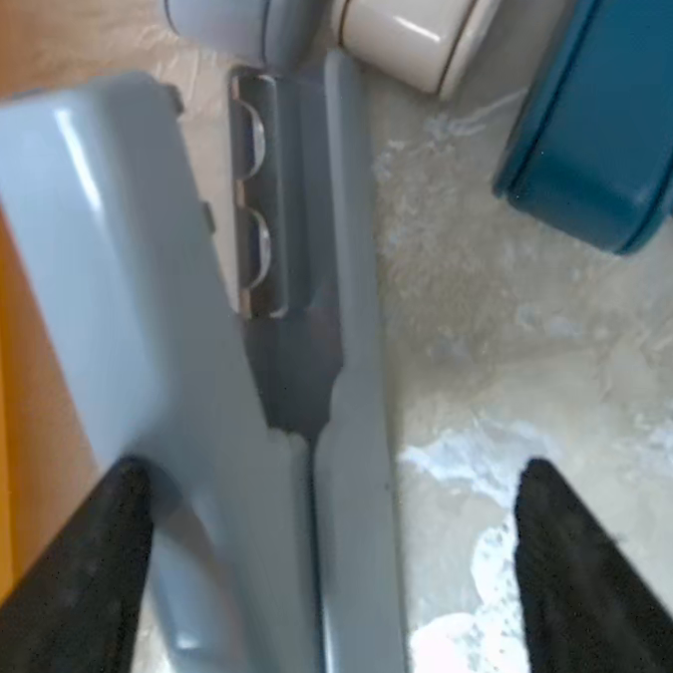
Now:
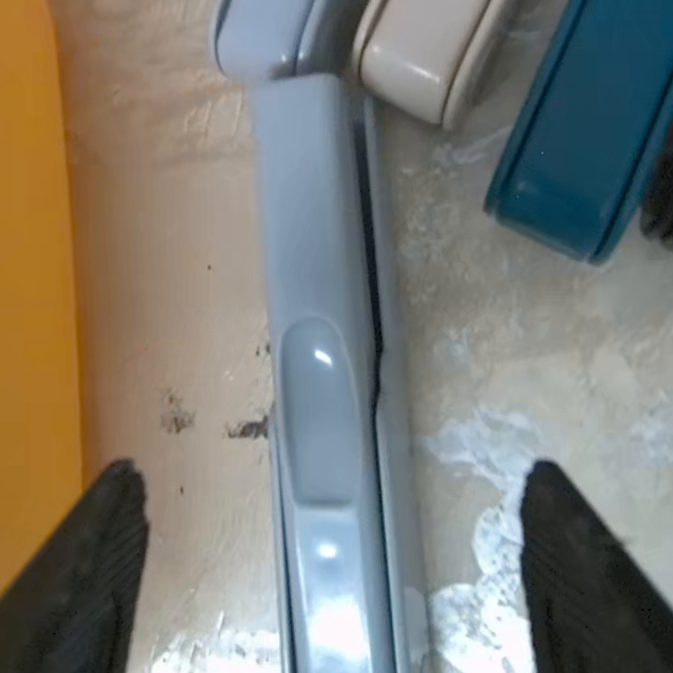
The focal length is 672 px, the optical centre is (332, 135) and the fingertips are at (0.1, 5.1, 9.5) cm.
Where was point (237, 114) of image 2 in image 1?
[193, 77]
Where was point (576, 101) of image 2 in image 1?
[610, 64]
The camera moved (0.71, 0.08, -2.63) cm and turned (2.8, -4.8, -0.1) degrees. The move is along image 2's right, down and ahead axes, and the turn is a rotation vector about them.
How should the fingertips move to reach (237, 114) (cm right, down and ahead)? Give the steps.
Match in image 1: (193, 77)
Lens distortion: small
Without the rotation = (193, 77) rotated by (-2.8, 4.8, 0.1) degrees = (251, 110)
Disparity in x = 251 - 237 = 14 px
Pixels from centre = 251 - 332 = -81 px
Depth = (focal length × move right - pixels from centre × move ahead) / disparity = (672 × 0.71 - (-81) × (-2.63)) / 14 = (477.12 - 213.03) / 14 = 264.09 / 14 = 18.9 cm
Right of the camera = (x - centre x) × depth / focal length = (237 - 332) × 18.9 / 672 = -2.7 cm
Down from the camera = (y - centre y) × depth / focal length = (114 - 135) × 18.9 / 672 = -0.6 cm
From the fingertips = (right, down, depth) - fingertips = (-2.7, -0.6, 18.9) - (0.1, 5.1, 9.5) = (-2.8, -5.7, 9.4) cm
Between the fingers? no
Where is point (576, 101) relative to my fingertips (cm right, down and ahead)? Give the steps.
Match in image 1: (610, 64)
Lens distortion: small
Without the rotation = (610, 64) rotated by (-2.8, 4.8, 0.1) degrees = (677, 95)
Disparity in x = 677 - 576 = 101 px
Pixels from centre = 677 - 332 = 345 px
Depth = (focal length × move right - pixels from centre × move ahead) / disparity = (672 × 0.71 - 345 × (-2.63)) / 101 = (477.12 - (-907.35)) / 101 = 1384.47 / 101 = 13.7 cm
Right of the camera = (x - centre x) × depth / focal length = (576 - 332) × 13.7 / 672 = 5.0 cm
Down from the camera = (y - centre y) × depth / focal length = (101 - 135) × 13.7 / 672 = -0.7 cm
From the fingertips = (right, down, depth) - fingertips = (5.0, -0.7, 13.7) - (0.1, 5.1, 9.5) = (4.9, -5.8, 4.2) cm
Between the fingers? no
